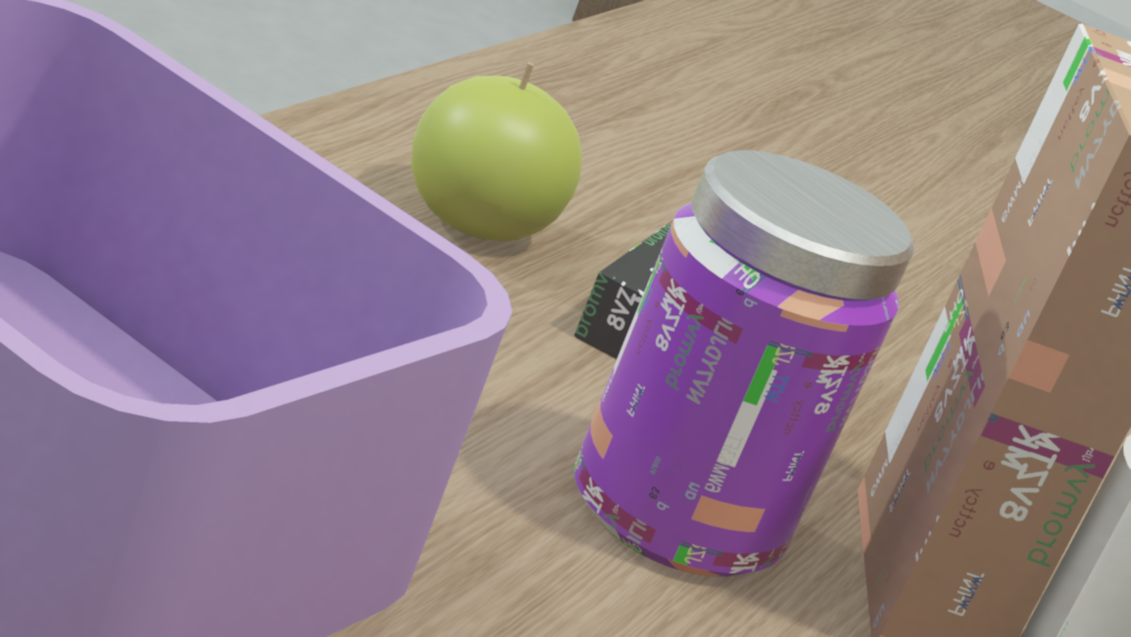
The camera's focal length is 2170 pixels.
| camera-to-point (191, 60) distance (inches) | 116.2 |
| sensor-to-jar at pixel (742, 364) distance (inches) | 24.3 |
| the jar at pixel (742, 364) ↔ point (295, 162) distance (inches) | 5.4 |
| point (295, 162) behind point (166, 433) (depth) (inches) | 5.6 |
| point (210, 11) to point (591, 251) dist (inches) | 94.1 |
